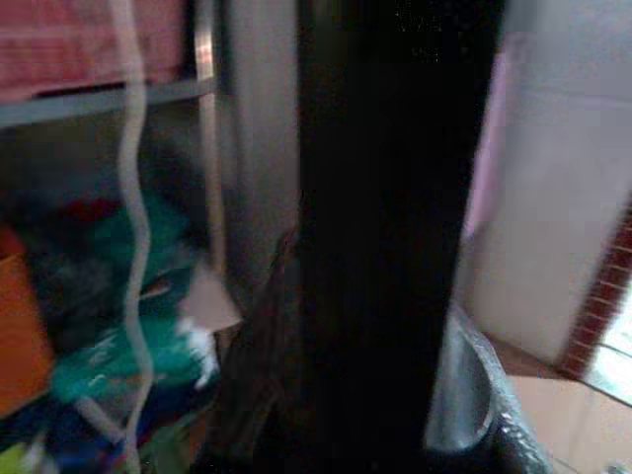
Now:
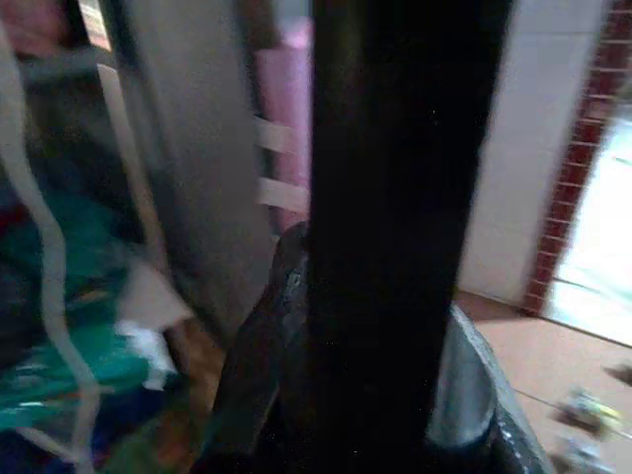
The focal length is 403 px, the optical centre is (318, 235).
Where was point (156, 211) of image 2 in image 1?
[224, 224]
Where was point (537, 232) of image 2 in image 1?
[586, 293]
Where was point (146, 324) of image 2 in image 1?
[200, 324]
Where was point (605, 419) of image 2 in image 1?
out of view
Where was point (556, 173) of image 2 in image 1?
[610, 236]
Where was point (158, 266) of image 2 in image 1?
[217, 273]
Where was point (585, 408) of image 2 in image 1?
out of view
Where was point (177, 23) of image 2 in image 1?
[276, 65]
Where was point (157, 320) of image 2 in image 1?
[212, 322]
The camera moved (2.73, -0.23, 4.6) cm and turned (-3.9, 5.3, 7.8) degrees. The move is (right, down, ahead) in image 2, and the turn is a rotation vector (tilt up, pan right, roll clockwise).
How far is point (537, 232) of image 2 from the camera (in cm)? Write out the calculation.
In image 1: (586, 293)
Lens distortion: small
With the camera's turn undone = (586, 293) rotated by (3.9, -5.3, -7.8) degrees = (537, 231)
Disparity in y = 231 - 232 = -1 px, too small to triangulate
Depth: about 99.7 cm
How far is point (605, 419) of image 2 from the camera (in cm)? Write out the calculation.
In image 1: out of view, so can't triangulate
Depth: about 85.9 cm
